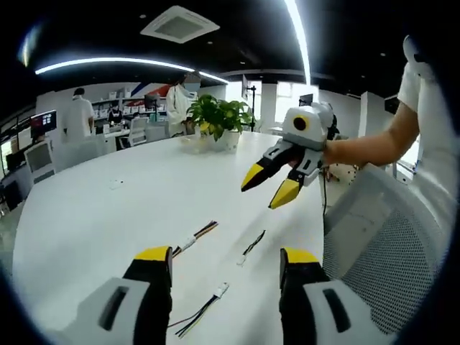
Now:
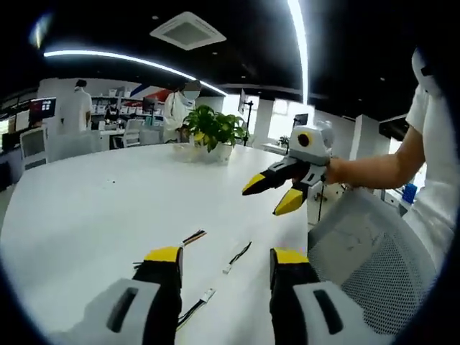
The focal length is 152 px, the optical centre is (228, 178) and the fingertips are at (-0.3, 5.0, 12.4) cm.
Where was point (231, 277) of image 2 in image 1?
[245, 269]
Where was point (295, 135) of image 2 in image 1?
[291, 119]
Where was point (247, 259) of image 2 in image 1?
[261, 249]
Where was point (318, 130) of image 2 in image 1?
[315, 112]
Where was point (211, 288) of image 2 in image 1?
[225, 282]
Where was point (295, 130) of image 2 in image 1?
[290, 114]
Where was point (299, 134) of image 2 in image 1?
[294, 118]
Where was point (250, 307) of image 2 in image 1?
[265, 301]
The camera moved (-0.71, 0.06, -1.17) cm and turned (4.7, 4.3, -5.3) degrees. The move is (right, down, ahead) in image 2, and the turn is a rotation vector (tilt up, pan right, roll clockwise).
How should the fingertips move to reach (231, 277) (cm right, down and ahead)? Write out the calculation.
Same point in image 1: (245, 269)
Lens distortion: too large to triangulate
Depth ≈ 19.7 cm
Right of the camera ≈ 0.4 cm
Down from the camera ≈ 15.1 cm
Offset = (right, down, depth) - fingertips = (0.4, 15.1, 19.7) - (-0.3, 5.0, 12.4) = (0.7, 10.1, 7.3) cm
Between the fingers? no
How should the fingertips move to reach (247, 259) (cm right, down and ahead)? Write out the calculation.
Same point in image 1: (261, 249)
Lens distortion: too large to triangulate
Depth ≈ 23.8 cm
Right of the camera ≈ 3.3 cm
Down from the camera ≈ 14.3 cm
Offset = (right, down, depth) - fingertips = (3.3, 14.3, 23.8) - (-0.3, 5.0, 12.4) = (3.6, 9.3, 11.4) cm
Between the fingers? no
